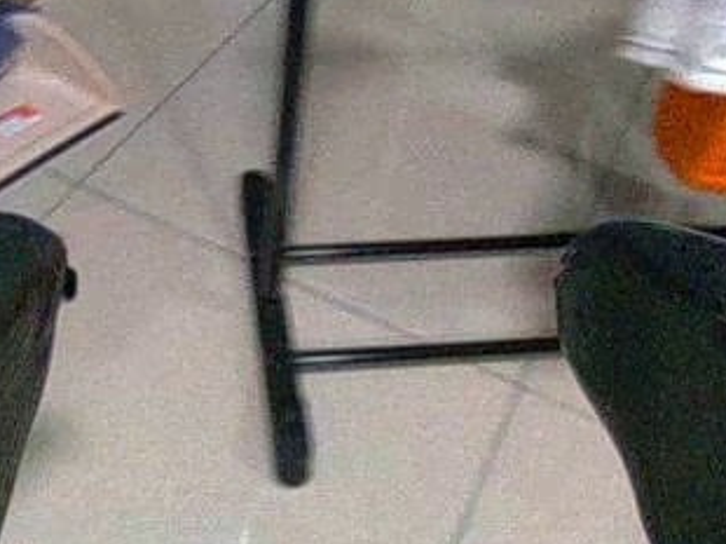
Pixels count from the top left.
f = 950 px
Query: Roughly how far is the point at <85, 90> from the point at <427, 533> in the actual scene? Tell me briefly.
Result: About 27.3 inches apart.
Query: Roughly how far is the point at <411, 362> from the point at <628, 329> in the actual scene? Tell me briefly.
Result: About 34.4 inches apart.
Query: Roughly how far is the point at <55, 57> from the point at <303, 254> in the actual scene? Tell me briefly.
Result: About 18.1 inches apart.
Query: From where the camera stands, is the point at <628, 329> or the point at <411, 362> closer? Tell me briefly.
Result: the point at <628, 329>
Query: How far off is the point at <55, 57> from whoever took this picture? Answer in a sentence.
Result: I'd say 46.5 inches.
Query: Which one is deeper in the image, the point at <303, 254> or the point at <427, 533>? Answer in a sentence.
Result: The point at <303, 254> is further.
Query: If I'm looking through this camera, how far away is the point at <85, 90>? Answer in a sentence.
Result: The point at <85, 90> sits about 46.4 inches away.
Query: What's the camera depth reading for the point at <160, 116>? Answer in a sentence.
Result: I'd estimate 46.4 inches.
